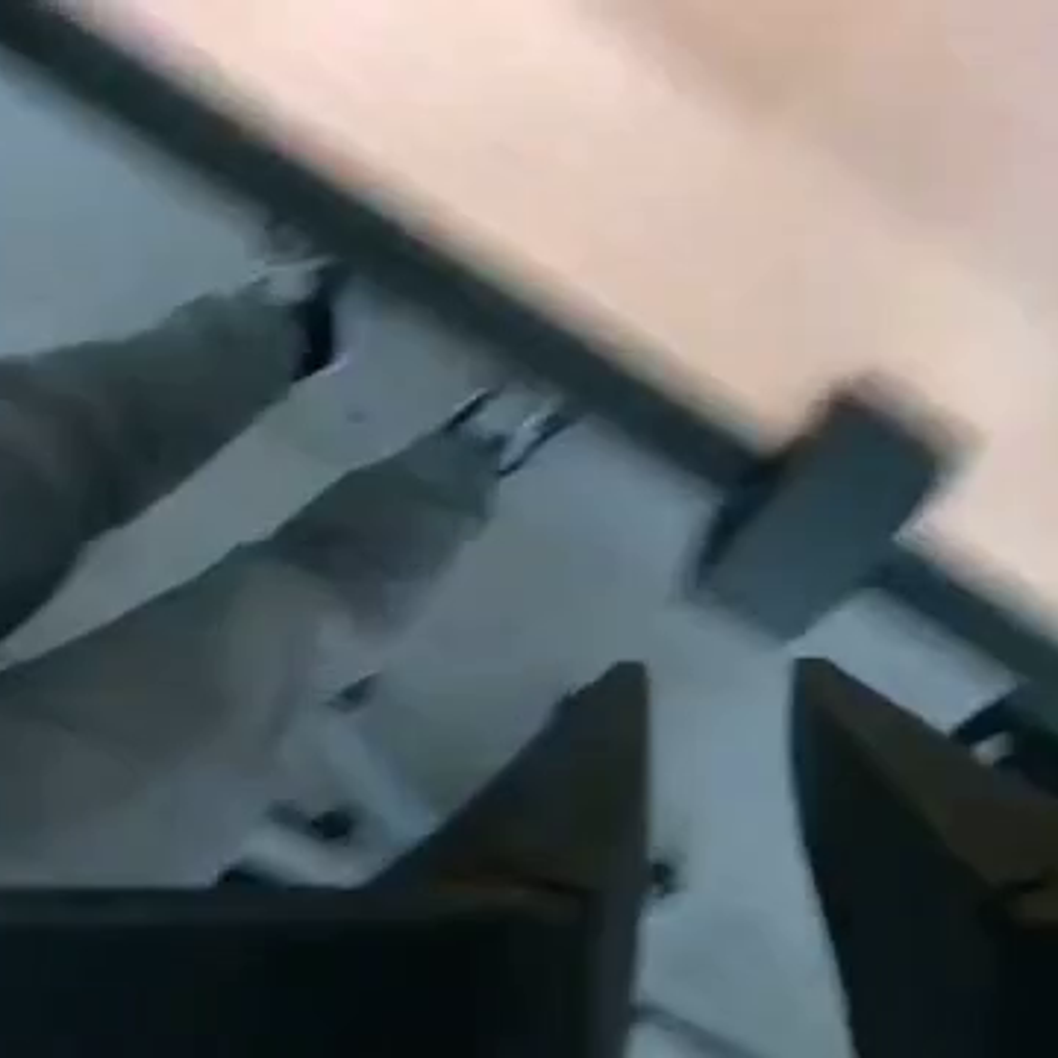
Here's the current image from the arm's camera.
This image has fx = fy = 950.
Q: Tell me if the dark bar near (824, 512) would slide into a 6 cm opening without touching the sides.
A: Yes.
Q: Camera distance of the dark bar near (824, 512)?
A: About 0.178 m.
